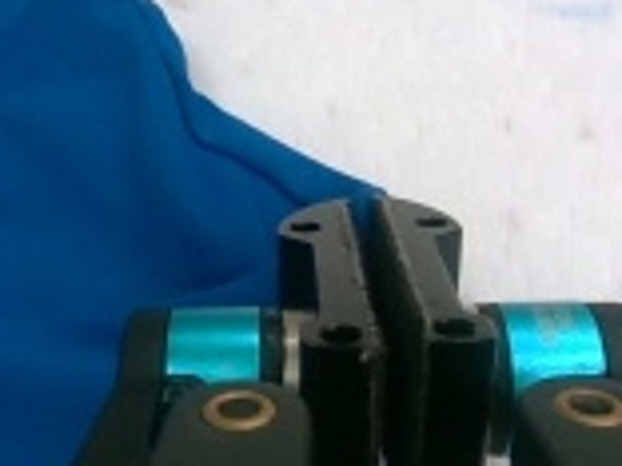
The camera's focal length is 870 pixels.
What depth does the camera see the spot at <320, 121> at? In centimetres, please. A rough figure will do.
Around 15 cm.
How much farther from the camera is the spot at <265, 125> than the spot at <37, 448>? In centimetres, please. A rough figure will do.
Around 5 cm.
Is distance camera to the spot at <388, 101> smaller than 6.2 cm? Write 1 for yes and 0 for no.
0
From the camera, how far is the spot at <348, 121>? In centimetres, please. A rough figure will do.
Around 15 cm.
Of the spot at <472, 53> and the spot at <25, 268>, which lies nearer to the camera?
The spot at <25, 268>.
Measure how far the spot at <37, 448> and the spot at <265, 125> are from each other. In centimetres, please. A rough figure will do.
Around 7 cm.
